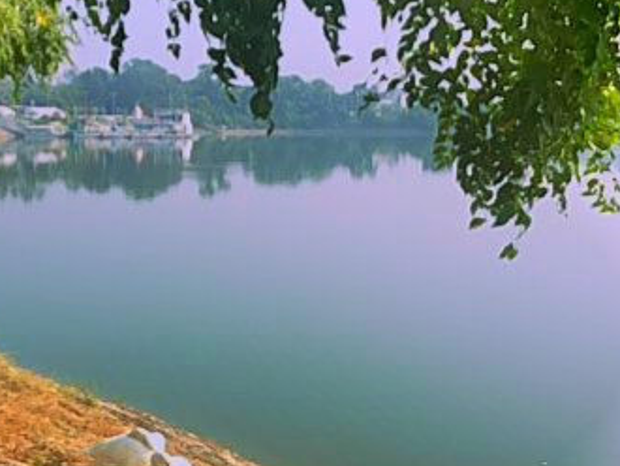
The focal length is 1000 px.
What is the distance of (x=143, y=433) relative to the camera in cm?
569

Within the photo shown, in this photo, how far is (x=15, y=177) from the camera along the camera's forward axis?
1774 inches

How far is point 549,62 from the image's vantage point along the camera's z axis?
9.07ft

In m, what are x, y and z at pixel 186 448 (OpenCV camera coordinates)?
(-1.15, 2.01, 9.23)

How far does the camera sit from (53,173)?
161 ft

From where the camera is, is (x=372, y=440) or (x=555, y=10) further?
(x=372, y=440)

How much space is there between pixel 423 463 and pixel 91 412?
410 centimetres

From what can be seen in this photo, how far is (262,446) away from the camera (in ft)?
36.4

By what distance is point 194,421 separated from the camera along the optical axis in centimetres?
1164

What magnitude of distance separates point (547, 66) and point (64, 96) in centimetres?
7756

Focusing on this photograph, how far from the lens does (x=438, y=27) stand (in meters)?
2.50

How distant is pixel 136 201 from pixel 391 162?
27.1 meters

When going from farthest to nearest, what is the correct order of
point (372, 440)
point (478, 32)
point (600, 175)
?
point (372, 440), point (600, 175), point (478, 32)

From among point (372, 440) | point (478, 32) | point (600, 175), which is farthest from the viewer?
point (372, 440)

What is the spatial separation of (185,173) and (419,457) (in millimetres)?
40760

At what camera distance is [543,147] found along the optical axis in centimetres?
285

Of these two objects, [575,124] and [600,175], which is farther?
[600,175]

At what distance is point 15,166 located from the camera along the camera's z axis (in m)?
52.9

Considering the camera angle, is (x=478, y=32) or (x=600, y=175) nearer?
(x=478, y=32)

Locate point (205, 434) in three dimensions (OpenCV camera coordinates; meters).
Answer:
(-1.18, 2.29, 11.18)

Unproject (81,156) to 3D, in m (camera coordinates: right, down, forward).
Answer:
(-14.88, -4.95, 65.01)

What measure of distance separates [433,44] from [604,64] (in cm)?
60

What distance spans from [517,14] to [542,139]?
1.14ft
